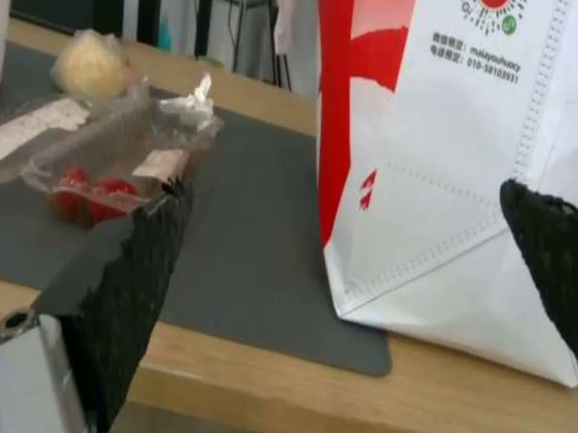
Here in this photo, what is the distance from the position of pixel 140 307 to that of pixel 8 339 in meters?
0.03

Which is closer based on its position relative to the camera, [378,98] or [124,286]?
[124,286]

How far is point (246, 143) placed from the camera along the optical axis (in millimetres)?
507

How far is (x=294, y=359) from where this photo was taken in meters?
0.26

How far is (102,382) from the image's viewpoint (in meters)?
0.08

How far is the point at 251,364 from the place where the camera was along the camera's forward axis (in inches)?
9.89

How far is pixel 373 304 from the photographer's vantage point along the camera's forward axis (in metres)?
0.29

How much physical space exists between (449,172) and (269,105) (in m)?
0.48

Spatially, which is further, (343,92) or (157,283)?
(343,92)

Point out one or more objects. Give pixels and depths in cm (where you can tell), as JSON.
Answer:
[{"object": "clear two-part tray", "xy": [94, 147]}, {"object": "beige wrapped ball", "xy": [92, 65], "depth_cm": 46.8}, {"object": "white-and-red takeout bag", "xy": [502, 108], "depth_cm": 23.1}]

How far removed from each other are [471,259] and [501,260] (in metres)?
0.02

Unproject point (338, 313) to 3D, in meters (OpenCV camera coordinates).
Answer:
(0.039, 0.057, 0.295)

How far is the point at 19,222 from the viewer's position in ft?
0.93

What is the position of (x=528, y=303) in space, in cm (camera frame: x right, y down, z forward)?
(17.9, 4.9, 26.8)

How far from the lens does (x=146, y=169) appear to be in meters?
0.36

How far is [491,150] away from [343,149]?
0.10 metres

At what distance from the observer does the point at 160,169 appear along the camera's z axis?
0.36 m
